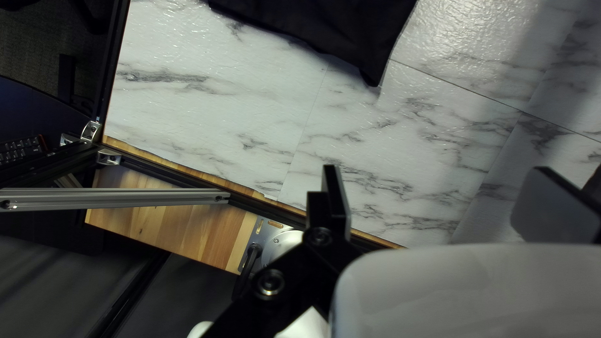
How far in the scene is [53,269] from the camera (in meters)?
0.90

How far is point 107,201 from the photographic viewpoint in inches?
16.40

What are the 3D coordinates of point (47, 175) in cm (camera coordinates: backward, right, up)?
(-43.2, -31.9, -0.6)

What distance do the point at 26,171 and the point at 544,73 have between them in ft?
2.39

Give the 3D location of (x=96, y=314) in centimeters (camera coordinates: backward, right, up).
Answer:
(-83.3, -49.0, -36.2)

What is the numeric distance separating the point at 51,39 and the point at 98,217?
117.4cm

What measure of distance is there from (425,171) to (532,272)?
0.50 meters

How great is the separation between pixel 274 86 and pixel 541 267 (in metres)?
0.47

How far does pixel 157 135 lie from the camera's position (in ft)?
1.78

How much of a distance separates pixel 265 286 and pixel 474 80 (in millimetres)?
526

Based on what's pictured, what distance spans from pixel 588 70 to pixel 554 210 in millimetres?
524

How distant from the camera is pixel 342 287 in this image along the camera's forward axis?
0.244ft

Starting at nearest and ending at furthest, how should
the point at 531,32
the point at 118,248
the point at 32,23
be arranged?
1. the point at 531,32
2. the point at 118,248
3. the point at 32,23

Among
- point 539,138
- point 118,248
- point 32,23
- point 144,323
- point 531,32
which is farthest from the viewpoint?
point 32,23

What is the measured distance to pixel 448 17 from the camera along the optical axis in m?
0.48

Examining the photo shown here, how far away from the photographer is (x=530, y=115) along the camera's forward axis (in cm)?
51.2

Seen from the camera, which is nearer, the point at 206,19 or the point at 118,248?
the point at 206,19

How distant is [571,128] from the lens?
515 mm

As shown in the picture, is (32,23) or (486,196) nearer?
(486,196)

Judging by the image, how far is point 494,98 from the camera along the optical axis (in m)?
0.51

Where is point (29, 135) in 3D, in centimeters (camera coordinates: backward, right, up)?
(-76.0, -60.2, 8.3)

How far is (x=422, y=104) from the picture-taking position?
514mm

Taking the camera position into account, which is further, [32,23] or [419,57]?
[32,23]
